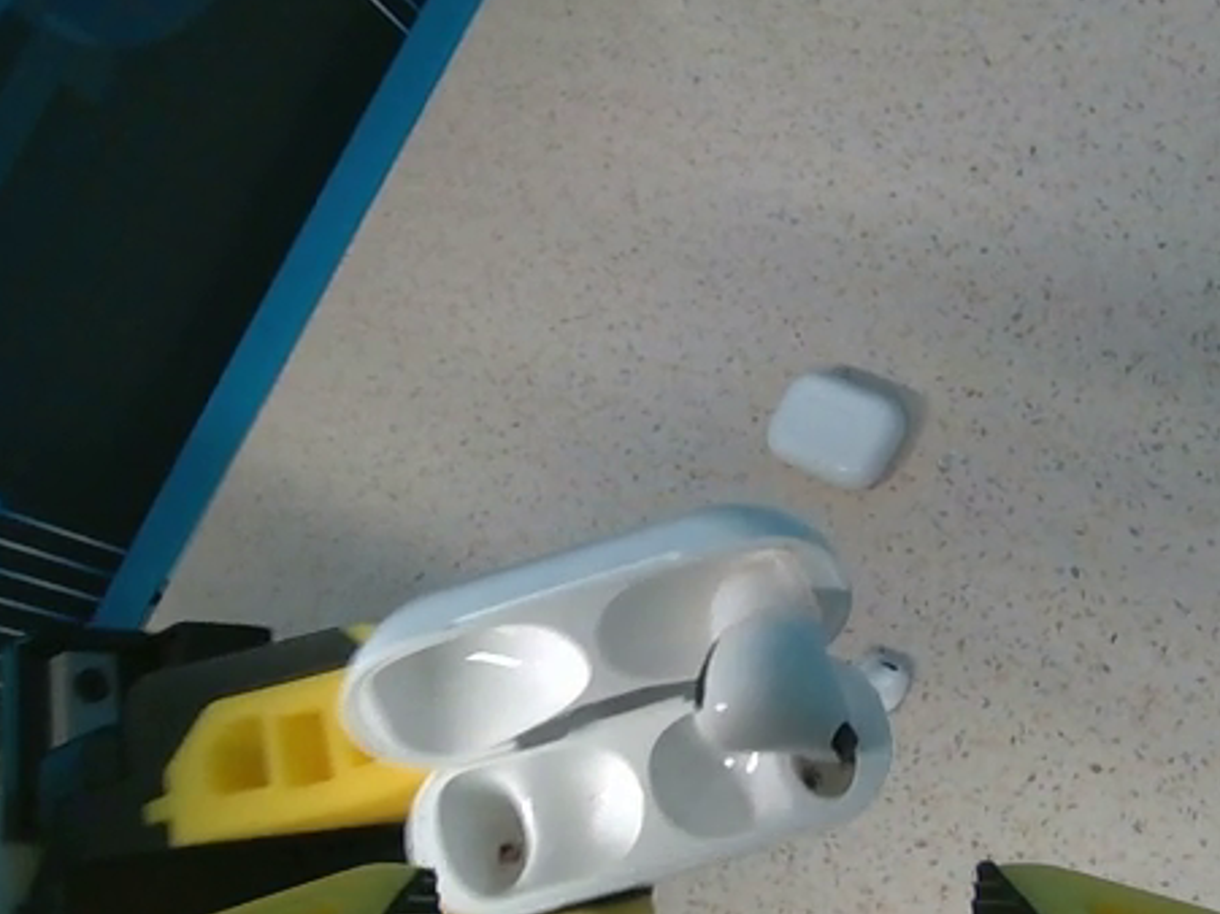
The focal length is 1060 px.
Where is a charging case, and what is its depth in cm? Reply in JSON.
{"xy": [536, 682], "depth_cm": 12.3}
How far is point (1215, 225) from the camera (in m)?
0.425
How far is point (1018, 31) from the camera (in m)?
0.504
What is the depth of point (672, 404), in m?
0.531
